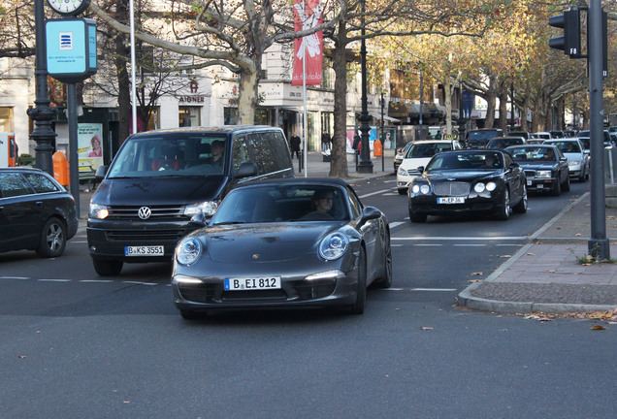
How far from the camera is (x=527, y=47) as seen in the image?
52594 mm

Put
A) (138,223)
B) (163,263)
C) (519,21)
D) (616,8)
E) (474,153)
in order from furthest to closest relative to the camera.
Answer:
1. (519,21)
2. (616,8)
3. (474,153)
4. (163,263)
5. (138,223)

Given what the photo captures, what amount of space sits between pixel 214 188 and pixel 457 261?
3.58 meters

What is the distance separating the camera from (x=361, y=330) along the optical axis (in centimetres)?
822

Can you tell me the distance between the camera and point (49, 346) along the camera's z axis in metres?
7.82

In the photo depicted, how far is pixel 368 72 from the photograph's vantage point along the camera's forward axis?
58312mm

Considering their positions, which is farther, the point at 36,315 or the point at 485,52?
the point at 485,52

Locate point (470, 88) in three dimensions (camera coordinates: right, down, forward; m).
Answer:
(12.47, -9.32, 71.88)

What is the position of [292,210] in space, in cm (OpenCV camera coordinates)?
(-17, 2, 970)

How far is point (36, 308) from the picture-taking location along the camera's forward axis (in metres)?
9.98

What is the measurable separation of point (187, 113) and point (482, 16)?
2231cm

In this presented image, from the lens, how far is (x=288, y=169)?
52.1 feet

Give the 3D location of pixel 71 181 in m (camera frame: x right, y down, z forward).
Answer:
(-5.58, -0.65, 21.91)

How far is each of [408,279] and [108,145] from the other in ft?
81.7

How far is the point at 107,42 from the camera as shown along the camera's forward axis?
1318 inches

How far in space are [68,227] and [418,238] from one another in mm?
6094

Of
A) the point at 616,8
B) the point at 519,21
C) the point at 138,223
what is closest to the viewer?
the point at 138,223

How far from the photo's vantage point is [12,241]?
47.8ft

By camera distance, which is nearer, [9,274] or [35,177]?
[9,274]

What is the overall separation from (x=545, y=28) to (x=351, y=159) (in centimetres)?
1436

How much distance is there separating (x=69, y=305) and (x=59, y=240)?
5.75 metres

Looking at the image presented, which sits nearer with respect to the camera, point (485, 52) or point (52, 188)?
point (52, 188)

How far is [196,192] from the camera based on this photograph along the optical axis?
12234mm
